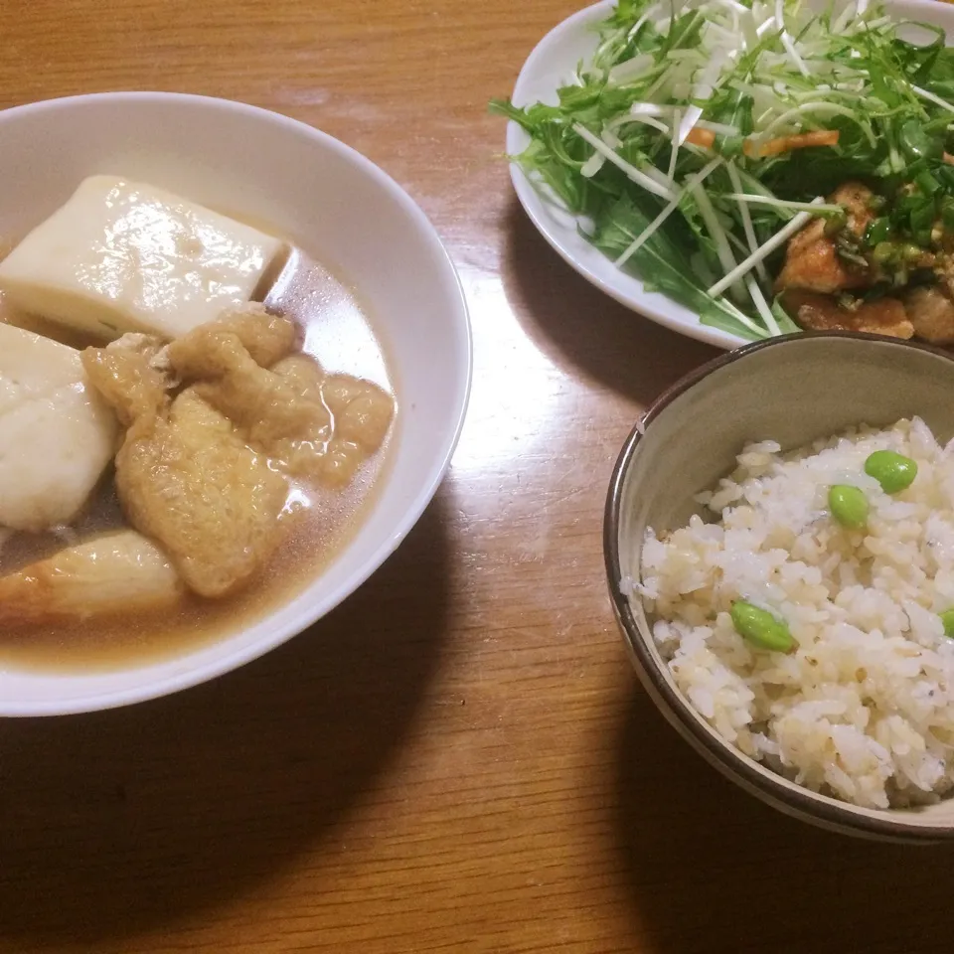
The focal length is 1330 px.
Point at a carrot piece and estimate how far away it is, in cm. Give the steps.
Location: (792, 143)
Edges: (744, 151), (838, 134)
Size in pixels = √((838 − 744)² + (151 − 134)²) = 96 px
Actual size ≈ 2.7 cm
Distance from the camera = focal length × actual size ÷ size in pixels = 1330 × 2.7 ÷ 96 = 37.4 cm
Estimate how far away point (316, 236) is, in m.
0.350
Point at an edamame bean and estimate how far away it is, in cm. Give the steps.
Location: (761, 627)
Edges: (732, 608), (792, 649)
Size in pixels = √((792 − 732)² + (649 − 608)²) = 73 px
Actual size ≈ 1.4 cm
Distance from the camera = focal length × actual size ÷ size in pixels = 1330 × 1.4 ÷ 73 = 25.5 cm
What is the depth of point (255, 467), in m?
0.313
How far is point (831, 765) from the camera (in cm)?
25.3
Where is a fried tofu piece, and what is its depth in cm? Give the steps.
Location: (230, 438)
Edges: (119, 498), (367, 382)
Size in pixels = √((367 − 119)² + (498 − 382)²) = 274 px
Actual size ≈ 6.4 cm
Distance from the camera = focal length × actual size ÷ size in pixels = 1330 × 6.4 ÷ 274 = 31.1 cm
